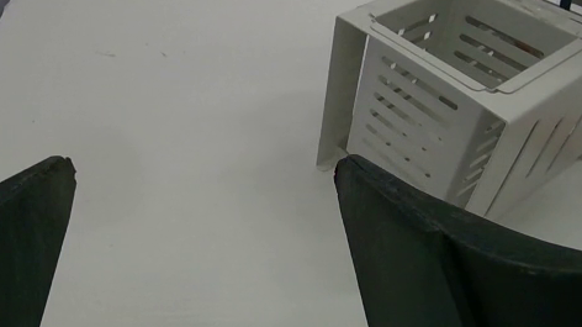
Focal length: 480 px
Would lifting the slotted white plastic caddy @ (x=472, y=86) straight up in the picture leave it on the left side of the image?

no

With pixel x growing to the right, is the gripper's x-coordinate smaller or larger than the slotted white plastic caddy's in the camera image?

smaller

